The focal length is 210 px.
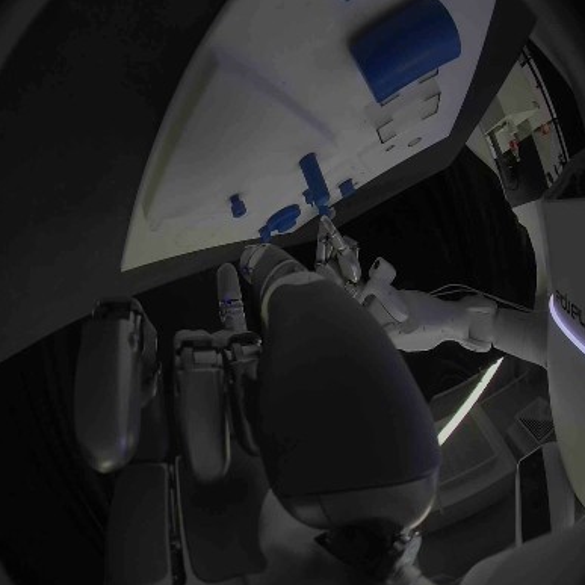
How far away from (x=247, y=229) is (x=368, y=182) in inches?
10.71

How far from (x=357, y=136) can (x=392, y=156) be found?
12.9 centimetres

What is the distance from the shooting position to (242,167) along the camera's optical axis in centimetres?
14.2

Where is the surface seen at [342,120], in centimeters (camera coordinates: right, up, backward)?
(4.9, 13.0, -16.6)

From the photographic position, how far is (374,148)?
24.1 cm

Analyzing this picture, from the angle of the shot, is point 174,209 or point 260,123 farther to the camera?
point 174,209

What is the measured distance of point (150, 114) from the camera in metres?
0.082

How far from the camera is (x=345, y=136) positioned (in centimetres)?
19.6

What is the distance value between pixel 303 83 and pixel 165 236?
0.179m

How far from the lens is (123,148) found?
3.41 inches

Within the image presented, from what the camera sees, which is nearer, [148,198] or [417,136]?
[148,198]

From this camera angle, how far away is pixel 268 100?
0.097 metres

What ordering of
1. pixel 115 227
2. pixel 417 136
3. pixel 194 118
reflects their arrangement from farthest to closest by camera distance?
pixel 417 136
pixel 115 227
pixel 194 118

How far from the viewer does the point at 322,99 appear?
0.131 metres

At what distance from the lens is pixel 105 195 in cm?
10.3

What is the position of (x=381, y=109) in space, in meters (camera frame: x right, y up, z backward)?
(0.080, 0.130, -0.145)

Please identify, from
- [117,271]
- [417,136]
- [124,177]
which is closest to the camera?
[124,177]

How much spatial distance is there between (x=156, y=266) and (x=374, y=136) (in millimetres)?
328

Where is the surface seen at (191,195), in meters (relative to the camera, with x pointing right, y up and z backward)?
(-0.075, 0.060, -0.136)

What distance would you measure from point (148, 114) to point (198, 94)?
1.49 inches

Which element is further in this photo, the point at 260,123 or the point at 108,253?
the point at 108,253

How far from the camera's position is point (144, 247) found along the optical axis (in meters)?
0.184

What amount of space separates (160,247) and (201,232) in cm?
5.3
